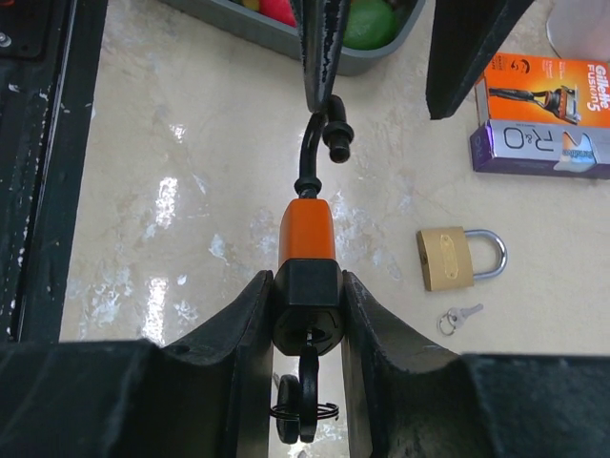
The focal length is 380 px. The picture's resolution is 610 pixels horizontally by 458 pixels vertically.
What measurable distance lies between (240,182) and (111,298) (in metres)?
0.171

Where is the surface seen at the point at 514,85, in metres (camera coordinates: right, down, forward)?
(0.245, -0.182, 0.451)

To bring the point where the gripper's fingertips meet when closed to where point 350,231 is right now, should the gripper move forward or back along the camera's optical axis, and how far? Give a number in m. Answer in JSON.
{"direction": "forward", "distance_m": 0.259}

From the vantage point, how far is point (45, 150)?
38.1cm

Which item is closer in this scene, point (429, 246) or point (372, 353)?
point (372, 353)

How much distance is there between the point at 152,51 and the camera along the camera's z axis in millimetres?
417

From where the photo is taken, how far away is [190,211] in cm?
38.8

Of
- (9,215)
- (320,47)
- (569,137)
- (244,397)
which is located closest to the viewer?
(244,397)

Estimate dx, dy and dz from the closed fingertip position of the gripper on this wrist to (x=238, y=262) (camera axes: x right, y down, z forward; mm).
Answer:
(-74, 11, 235)

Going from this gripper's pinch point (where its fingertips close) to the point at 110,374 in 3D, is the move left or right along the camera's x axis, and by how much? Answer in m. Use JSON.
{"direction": "left", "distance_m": 0.016}

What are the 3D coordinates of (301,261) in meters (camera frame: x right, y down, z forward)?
(-0.003, 0.008, 0.112)

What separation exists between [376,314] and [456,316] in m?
0.344

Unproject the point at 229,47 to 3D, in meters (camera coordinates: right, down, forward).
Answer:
(-0.096, -0.217, 0.431)

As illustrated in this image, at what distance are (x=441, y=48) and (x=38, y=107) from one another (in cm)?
42.0

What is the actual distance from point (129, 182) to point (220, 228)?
0.346 ft

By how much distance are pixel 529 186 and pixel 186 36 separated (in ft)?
1.453

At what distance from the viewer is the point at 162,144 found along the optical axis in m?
0.398

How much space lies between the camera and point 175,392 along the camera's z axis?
4.1 centimetres

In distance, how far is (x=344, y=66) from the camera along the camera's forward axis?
1.349 feet

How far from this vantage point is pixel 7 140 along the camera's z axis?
0.371m

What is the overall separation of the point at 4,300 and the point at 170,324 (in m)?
0.151

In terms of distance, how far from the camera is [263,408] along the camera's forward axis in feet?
0.302

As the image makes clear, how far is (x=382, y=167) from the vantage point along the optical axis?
429 millimetres

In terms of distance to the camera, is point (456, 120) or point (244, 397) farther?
point (456, 120)

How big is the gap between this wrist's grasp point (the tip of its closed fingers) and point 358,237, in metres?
0.265

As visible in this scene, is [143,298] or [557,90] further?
[557,90]

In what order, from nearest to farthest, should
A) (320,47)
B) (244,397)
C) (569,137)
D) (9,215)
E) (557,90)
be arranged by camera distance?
(244,397) < (320,47) < (9,215) < (569,137) < (557,90)
